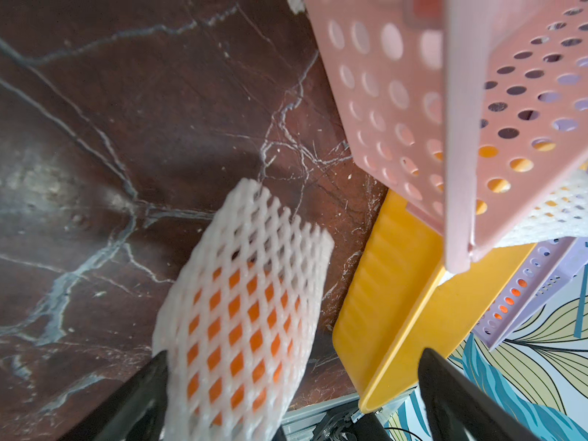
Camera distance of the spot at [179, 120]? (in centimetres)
10.1
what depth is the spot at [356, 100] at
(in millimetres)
107
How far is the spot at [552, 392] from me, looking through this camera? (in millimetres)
494
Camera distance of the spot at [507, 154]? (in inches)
4.6
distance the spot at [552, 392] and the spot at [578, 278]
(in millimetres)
225
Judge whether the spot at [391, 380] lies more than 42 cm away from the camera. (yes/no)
no
